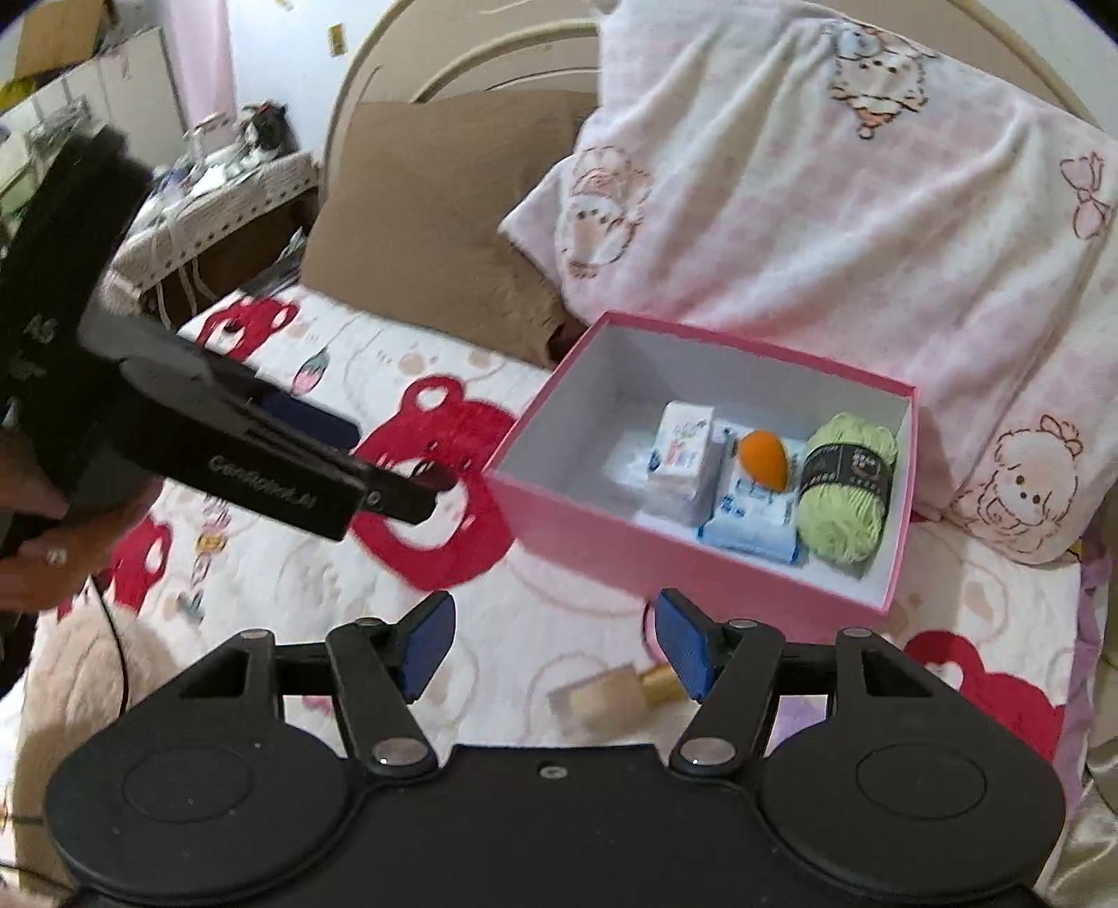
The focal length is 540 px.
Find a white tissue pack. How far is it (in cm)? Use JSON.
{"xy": [682, 448], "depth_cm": 40.2}
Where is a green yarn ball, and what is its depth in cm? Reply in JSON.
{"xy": [846, 482], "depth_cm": 33.8}
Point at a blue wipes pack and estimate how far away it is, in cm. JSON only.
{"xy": [752, 524], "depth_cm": 38.2}
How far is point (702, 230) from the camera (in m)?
0.399
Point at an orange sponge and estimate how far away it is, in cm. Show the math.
Pixel: (766, 462)
Edge pixels: (762, 430), (762, 487)
Span in pixels = 487 - 430 = 57 px
Actual span ≈ 4.4 cm
Distance from the camera = focal length · actual span / span in pixels = 540 · 4.4 / 57 = 41.7 cm
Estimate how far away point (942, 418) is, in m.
0.330
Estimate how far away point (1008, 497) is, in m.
0.310
